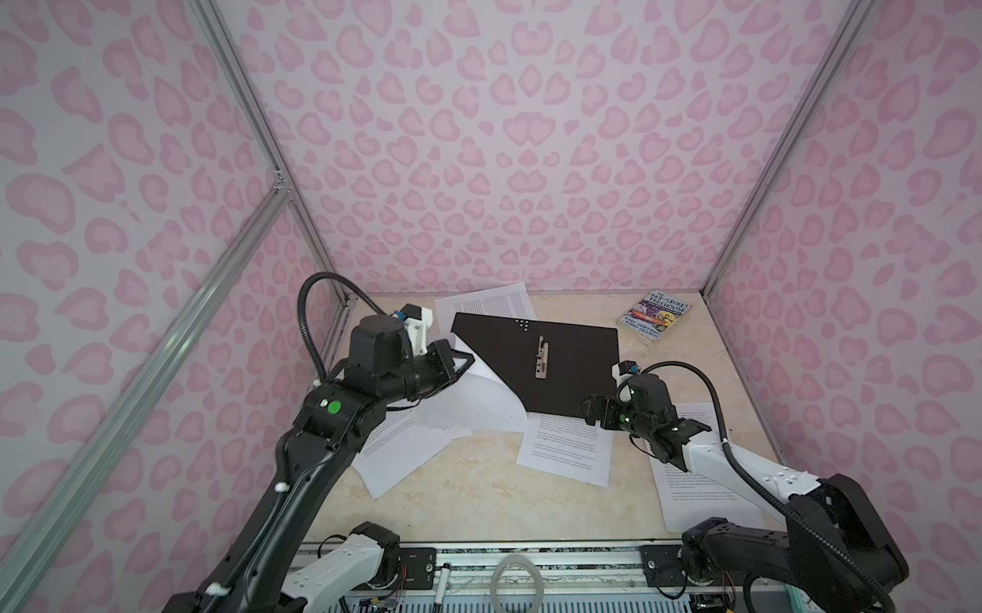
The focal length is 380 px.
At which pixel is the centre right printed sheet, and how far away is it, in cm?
(572, 447), 90.8 cm
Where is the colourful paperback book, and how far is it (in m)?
(654, 314), 1.147 m
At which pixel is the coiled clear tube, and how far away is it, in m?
(511, 558), 0.786 m
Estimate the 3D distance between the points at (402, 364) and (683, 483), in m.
0.69
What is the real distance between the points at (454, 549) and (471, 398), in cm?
31.1
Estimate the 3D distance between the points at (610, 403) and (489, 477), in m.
0.32
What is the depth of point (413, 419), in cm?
95.3
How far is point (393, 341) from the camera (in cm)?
49.3
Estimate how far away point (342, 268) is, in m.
1.19
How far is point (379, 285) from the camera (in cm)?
124.8
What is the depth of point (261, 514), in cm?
40.2
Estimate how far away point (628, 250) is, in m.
1.15
